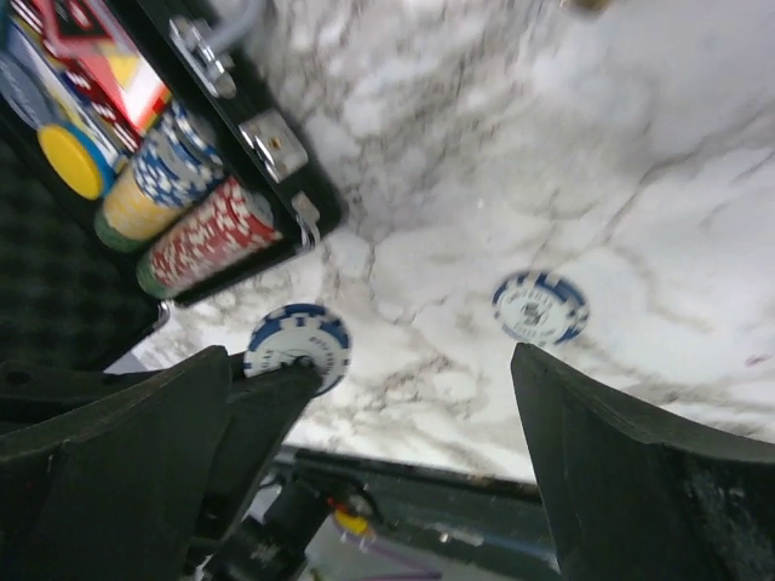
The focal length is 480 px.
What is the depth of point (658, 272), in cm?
18.9
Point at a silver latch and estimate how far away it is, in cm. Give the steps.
Location: (281, 151)
Endpoints: (255, 117), (294, 172)
Size in pixels = √((294 - 255)² + (172 - 117)²) = 67 px
Actual size ≈ 3.0 cm
Depth = focal length × actual size / size in pixels = 480 × 3.0 / 67 = 21.5 cm
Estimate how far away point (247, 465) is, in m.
0.192
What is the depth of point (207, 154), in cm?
22.4
